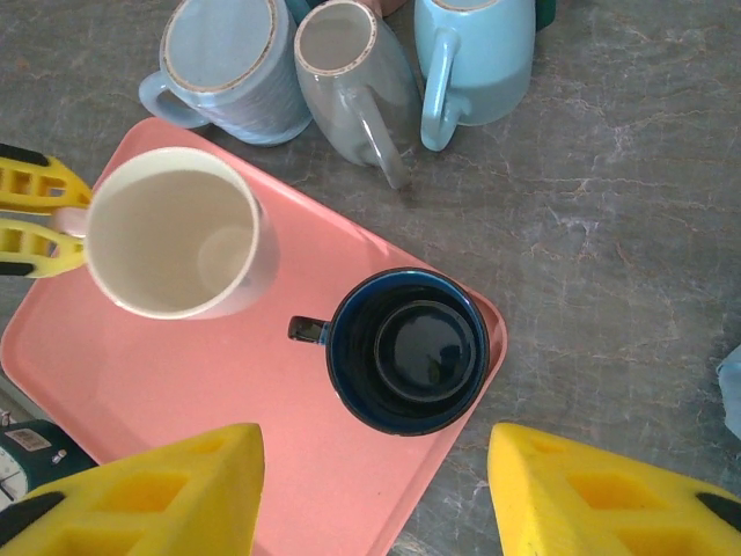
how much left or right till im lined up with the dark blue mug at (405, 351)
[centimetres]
Estimate: 2.1cm right.
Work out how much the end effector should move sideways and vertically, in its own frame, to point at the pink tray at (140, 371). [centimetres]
Move the gripper 19.7cm left and 16.5cm down.
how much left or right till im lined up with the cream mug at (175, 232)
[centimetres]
Estimate: 11.4cm left.
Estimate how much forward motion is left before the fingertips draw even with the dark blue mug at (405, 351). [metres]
Around 0.195m to go.
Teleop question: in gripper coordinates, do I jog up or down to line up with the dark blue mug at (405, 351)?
Move down.
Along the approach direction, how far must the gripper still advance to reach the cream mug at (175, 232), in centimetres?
Approx. 17.3cm.
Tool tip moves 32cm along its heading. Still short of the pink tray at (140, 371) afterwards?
No.
